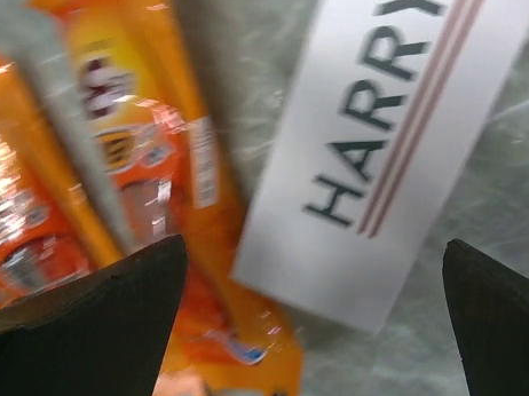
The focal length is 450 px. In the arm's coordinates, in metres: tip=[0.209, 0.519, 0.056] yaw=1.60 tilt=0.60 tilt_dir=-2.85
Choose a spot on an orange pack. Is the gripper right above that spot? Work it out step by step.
Orange pack: pixel (108, 1)
Spot straight below the gripper: (311, 248)
Gap right in the image ≈ -0.066 m
Gap up in the image ≈ 0.078 m
Image right, in the arm's axes = (cos(yaw), sin(yaw)) = (cos(1.60), sin(1.60)) = (-0.029, 1.000)
Image up, in the arm's axes = (-sin(yaw), cos(yaw)) = (-1.000, -0.029)
Move = gap right · image right + gap up · image up = -0.066 · (-0.029, 1.000) + 0.078 · (-1.000, -0.029) = (-0.076, -0.068) m
Goal = tip + move = (0.209, 0.519) + (-0.076, -0.068) = (0.133, 0.451) m
Length of the move = √((-0.076)² + (-0.068)²) = 0.102 m
Lined up (within 0.02 m)? 0.102 ≥ 0.02, so no
